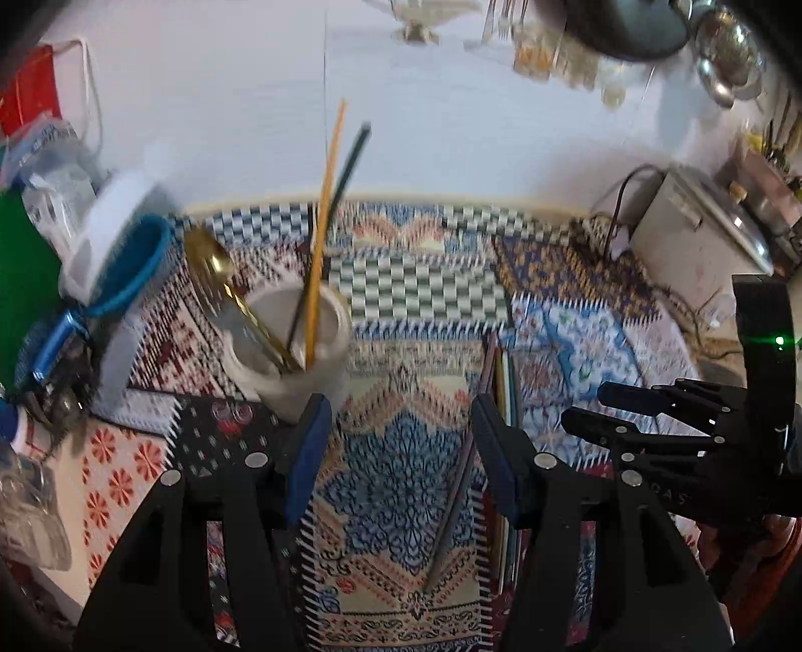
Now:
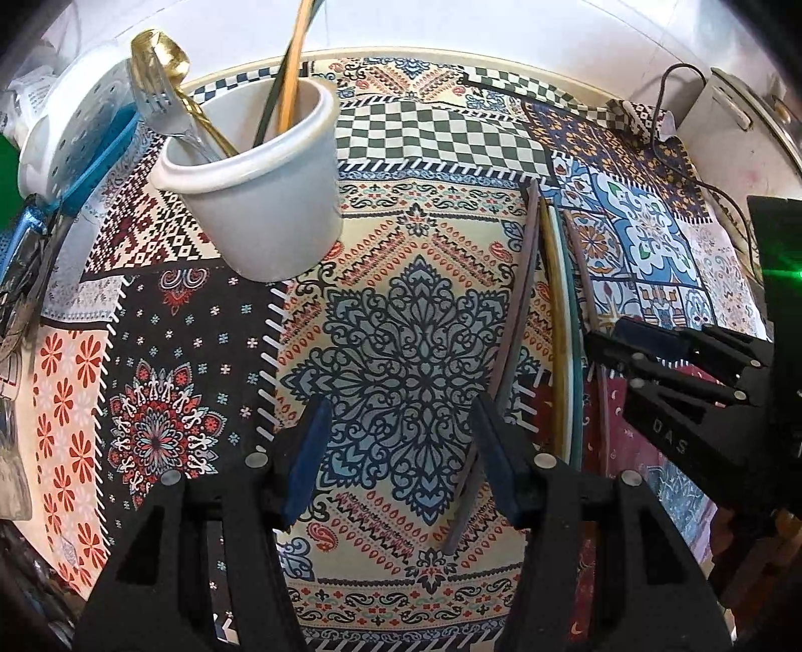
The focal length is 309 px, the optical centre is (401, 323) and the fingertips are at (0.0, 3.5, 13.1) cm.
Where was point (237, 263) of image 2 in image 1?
[276, 409]
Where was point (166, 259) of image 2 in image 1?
[214, 393]
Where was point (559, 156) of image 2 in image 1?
[518, 298]
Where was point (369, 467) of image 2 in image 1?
[375, 542]
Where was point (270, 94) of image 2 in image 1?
[298, 302]
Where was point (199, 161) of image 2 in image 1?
[258, 362]
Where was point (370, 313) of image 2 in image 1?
[373, 448]
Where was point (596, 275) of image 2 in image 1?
[537, 404]
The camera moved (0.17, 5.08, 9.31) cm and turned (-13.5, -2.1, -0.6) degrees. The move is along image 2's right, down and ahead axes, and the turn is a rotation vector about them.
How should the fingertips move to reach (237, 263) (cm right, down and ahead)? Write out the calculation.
Same point in image 1: (276, 409)
Lens distortion: too large to triangulate
Depth ≈ 15.1 cm
Right of the camera ≈ -9.1 cm
Down from the camera ≈ -3.3 cm
Offset = (right, down, depth) - fingertips = (-9.1, -3.3, 15.1) - (0.0, 3.5, 13.1) = (-9.1, -6.8, 2.0) cm
Would closing now pinch that exact spot? no
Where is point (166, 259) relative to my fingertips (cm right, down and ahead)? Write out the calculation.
Same point in image 1: (214, 393)
Lens distortion: too large to triangulate
Depth ≈ 17.3 cm
Right of the camera ≈ -17.2 cm
Down from the camera ≈ -4.7 cm
Offset = (right, down, depth) - fingertips = (-17.2, -4.7, 17.3) - (0.0, 3.5, 13.1) = (-17.2, -8.2, 4.2) cm
Would closing now pinch that exact spot? no
